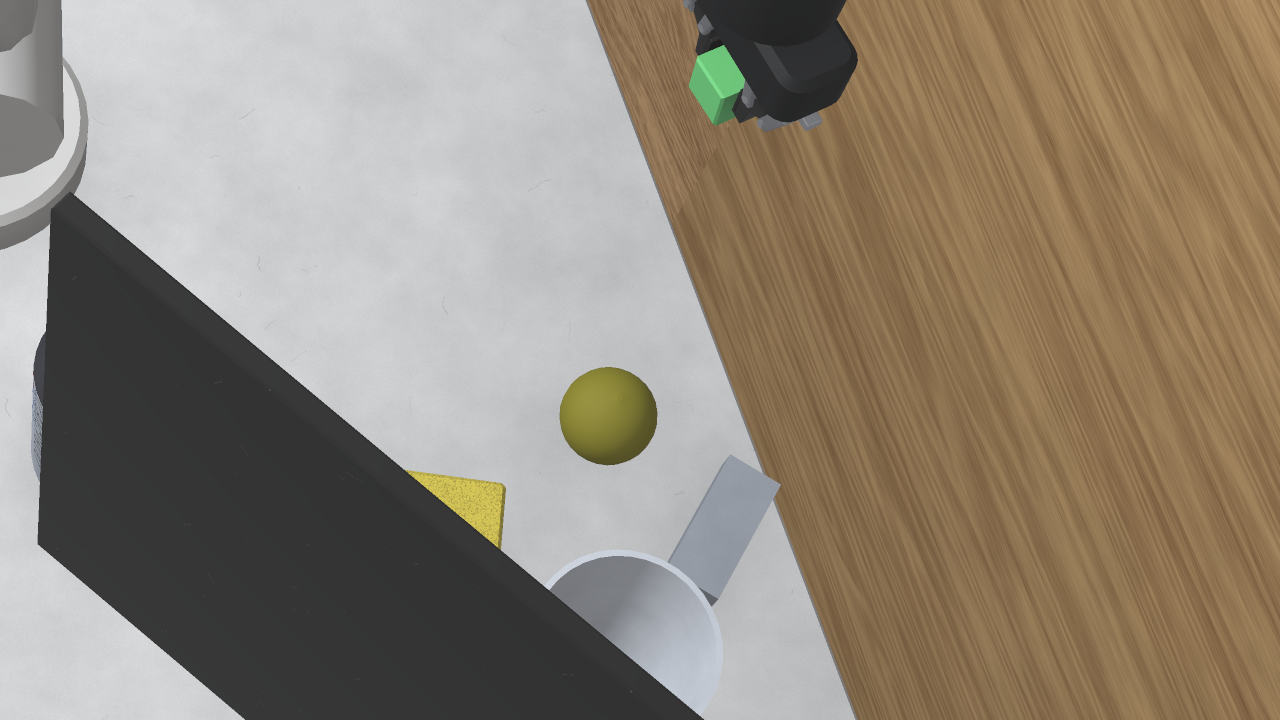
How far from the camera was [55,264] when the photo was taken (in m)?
0.745

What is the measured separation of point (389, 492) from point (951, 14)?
3.485 ft

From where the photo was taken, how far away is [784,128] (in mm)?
1992

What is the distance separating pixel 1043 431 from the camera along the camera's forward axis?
5.594ft

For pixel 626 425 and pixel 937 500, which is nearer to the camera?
pixel 626 425

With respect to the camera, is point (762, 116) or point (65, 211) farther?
point (762, 116)

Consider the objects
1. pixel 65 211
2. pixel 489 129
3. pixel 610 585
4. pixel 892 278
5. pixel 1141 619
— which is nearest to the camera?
pixel 65 211

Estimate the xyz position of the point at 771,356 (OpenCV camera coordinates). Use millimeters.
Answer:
(114, -3, 2128)

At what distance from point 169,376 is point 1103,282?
3.101ft

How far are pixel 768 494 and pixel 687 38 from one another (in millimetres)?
1218

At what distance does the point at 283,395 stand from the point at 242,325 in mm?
522

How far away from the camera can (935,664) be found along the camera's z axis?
1.961 m

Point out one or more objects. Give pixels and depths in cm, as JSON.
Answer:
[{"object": "cube", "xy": [716, 84], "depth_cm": 122.0}, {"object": "block", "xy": [723, 526], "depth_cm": 122.2}]

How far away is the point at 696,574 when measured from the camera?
1209 millimetres

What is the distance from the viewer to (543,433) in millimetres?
1236

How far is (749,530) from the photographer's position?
1224 millimetres

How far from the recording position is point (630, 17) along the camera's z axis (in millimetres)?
2384

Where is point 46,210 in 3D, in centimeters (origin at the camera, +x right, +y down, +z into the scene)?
(-28.9, -7.3, 119.2)
